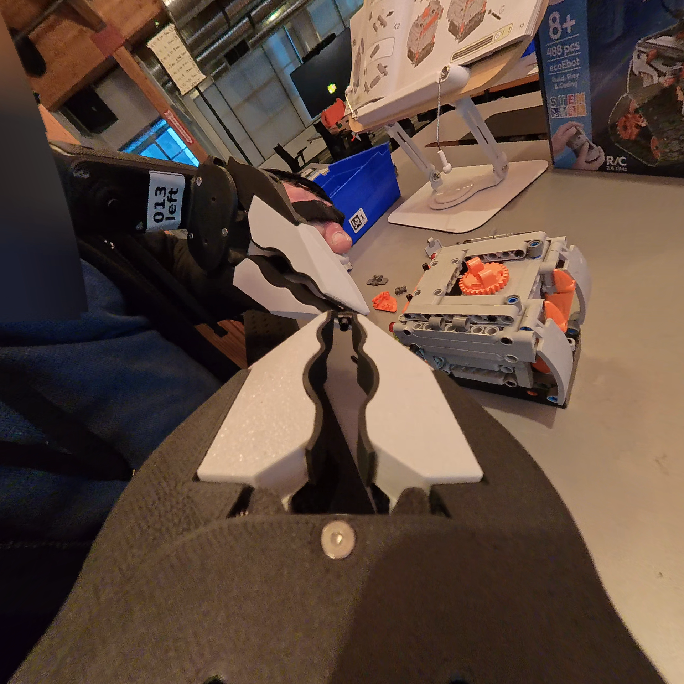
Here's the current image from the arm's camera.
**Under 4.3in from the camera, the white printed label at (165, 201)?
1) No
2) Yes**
1) No

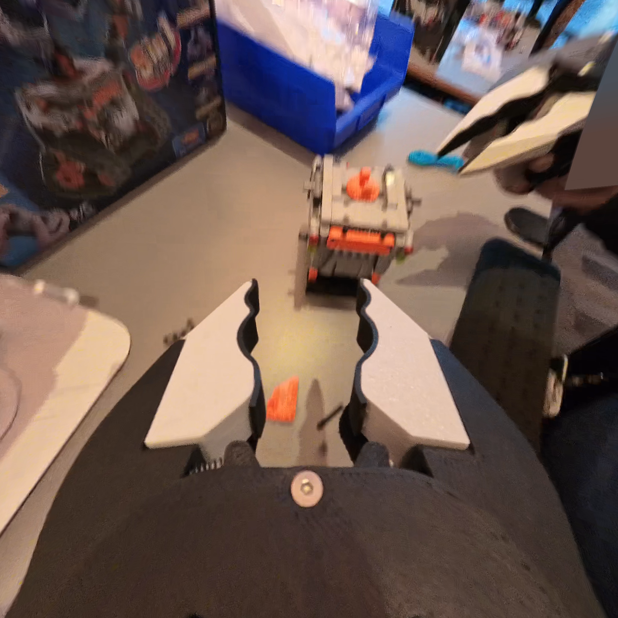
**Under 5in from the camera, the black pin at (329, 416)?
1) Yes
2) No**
2) No

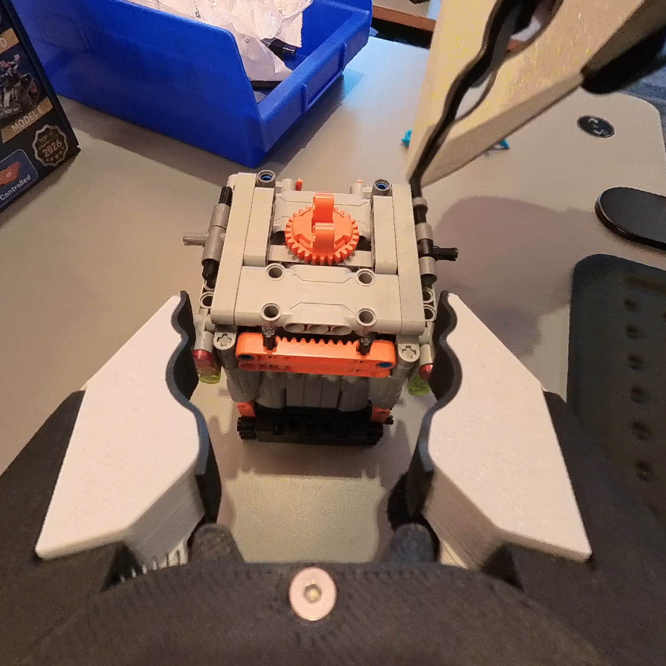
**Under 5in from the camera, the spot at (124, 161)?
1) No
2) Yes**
1) No

